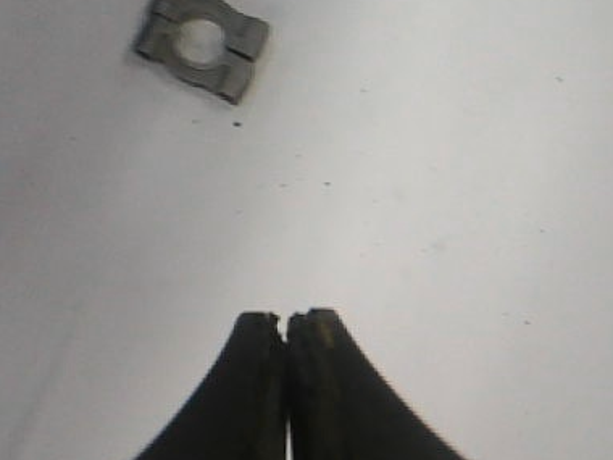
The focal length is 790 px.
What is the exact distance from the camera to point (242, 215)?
34.4 centimetres

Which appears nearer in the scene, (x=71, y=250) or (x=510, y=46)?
(x=71, y=250)

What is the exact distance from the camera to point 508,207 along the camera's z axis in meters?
0.356

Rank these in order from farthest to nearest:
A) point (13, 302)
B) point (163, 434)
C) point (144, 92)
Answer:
point (144, 92), point (13, 302), point (163, 434)

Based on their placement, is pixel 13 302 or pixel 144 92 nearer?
pixel 13 302

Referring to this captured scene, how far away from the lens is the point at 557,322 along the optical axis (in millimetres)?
348

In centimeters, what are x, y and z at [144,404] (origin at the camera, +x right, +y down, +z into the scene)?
(-6.6, 7.1, 32.6)

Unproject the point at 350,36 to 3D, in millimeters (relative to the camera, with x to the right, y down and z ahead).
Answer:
(21, -90, 365)

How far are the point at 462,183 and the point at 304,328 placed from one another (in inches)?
9.94

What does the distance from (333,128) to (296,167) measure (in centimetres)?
2.5

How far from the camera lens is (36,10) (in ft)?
1.150

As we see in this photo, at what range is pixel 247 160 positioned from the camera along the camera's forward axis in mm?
349

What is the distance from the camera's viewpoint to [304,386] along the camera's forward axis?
0.342 ft

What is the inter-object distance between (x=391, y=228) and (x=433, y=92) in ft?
0.221

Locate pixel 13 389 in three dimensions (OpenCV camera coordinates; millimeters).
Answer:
(-118, 64, 322)

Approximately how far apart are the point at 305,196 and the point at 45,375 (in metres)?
0.131

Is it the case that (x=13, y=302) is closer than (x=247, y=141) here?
Yes

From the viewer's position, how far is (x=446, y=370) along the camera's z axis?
340 mm

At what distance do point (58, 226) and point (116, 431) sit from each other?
0.088 meters

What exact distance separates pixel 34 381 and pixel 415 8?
236mm

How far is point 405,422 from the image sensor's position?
90 mm

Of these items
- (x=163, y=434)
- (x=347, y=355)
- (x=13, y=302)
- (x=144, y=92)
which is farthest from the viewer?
(x=144, y=92)

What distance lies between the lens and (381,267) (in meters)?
0.346
